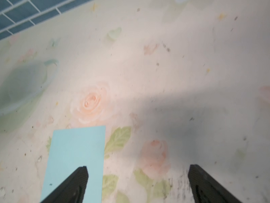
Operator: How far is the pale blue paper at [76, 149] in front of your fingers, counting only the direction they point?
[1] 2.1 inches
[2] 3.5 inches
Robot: 2
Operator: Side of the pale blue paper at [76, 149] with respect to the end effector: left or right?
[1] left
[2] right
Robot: 1
